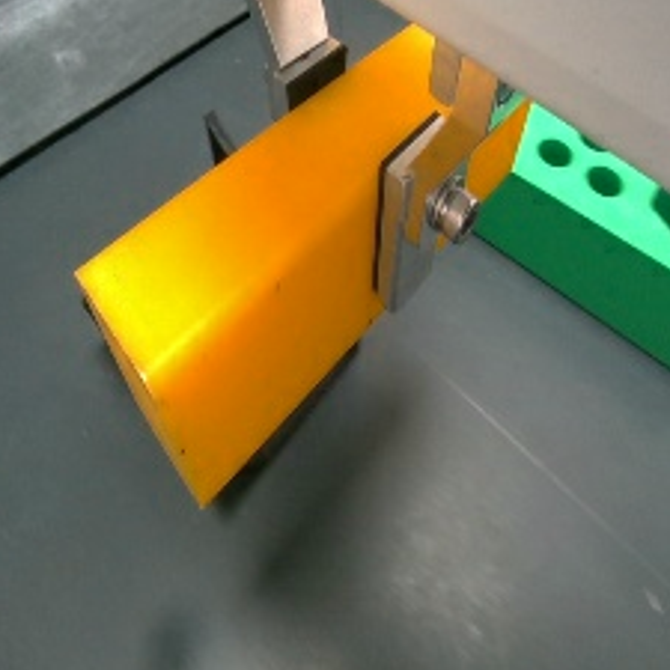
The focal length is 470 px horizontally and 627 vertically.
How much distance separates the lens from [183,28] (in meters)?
0.426

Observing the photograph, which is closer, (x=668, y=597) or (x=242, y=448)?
(x=242, y=448)

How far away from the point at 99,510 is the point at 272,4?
211 millimetres

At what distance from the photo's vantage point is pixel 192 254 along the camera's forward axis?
0.112 m

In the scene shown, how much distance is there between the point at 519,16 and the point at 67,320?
0.313 metres

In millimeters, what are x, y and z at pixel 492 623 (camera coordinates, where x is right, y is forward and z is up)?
(74, 219, -102)

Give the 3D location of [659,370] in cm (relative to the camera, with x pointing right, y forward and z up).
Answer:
(19.5, 27.7, -1.6)

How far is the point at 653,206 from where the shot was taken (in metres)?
0.301

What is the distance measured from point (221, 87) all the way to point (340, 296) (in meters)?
0.330

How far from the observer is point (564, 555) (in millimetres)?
232

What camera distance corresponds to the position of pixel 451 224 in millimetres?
121

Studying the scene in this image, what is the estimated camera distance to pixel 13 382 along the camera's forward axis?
282 mm

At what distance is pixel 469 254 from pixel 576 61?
26.7 centimetres

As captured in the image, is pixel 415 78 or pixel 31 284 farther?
pixel 31 284

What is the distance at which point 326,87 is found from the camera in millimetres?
144

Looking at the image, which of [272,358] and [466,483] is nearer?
[272,358]

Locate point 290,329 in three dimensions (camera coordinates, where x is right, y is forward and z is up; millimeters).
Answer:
(-12, 127, 1)

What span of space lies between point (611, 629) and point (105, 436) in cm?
27.1

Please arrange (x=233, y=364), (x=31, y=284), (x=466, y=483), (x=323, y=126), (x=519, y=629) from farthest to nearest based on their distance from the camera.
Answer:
(x=31, y=284)
(x=466, y=483)
(x=519, y=629)
(x=323, y=126)
(x=233, y=364)

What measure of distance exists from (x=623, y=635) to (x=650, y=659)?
0.038 ft

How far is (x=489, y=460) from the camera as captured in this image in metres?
0.255

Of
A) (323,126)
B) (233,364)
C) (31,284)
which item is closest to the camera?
(233,364)

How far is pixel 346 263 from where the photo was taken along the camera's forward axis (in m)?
0.135
